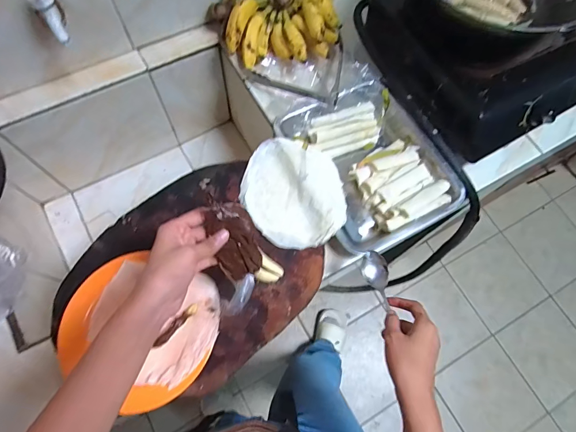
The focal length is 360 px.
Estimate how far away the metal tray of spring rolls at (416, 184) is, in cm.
66.3
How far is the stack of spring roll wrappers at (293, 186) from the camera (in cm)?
62.1
